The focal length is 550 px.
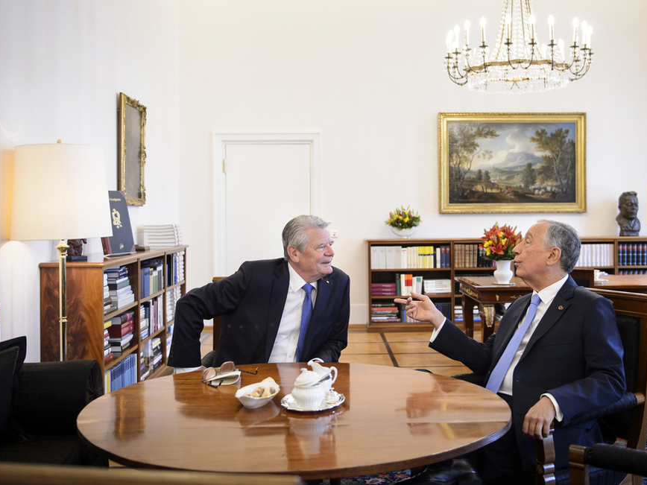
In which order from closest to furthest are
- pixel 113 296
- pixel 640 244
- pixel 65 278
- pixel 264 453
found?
pixel 264 453, pixel 65 278, pixel 113 296, pixel 640 244

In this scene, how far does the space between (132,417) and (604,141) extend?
21.8 ft

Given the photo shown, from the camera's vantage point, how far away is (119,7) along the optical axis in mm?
4672

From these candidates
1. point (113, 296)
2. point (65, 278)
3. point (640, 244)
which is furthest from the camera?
point (640, 244)

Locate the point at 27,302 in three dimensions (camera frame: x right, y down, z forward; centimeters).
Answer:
(-168, 34, 314)

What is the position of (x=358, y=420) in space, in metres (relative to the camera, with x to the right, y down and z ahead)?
(0.10, 0.49, 1.50)

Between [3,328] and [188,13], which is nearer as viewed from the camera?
[3,328]

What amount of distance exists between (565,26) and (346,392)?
6352 mm

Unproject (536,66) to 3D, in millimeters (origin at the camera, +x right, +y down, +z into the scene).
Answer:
(1689, -1396, 4307)

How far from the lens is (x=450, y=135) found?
6576 mm

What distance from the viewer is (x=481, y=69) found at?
14.4ft

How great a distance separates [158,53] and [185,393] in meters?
4.88

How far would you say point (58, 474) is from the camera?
0.69 m

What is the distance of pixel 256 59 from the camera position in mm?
6592

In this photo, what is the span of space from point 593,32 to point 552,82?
3.07ft

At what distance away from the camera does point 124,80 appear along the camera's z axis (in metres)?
4.79

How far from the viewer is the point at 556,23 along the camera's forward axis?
6.57 m

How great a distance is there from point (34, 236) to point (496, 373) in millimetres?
2176

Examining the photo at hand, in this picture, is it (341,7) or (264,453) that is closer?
(264,453)

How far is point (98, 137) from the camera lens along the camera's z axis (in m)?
4.21

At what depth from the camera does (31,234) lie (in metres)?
2.62

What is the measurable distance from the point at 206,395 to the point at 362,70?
18.2 feet

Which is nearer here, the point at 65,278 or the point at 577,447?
the point at 577,447
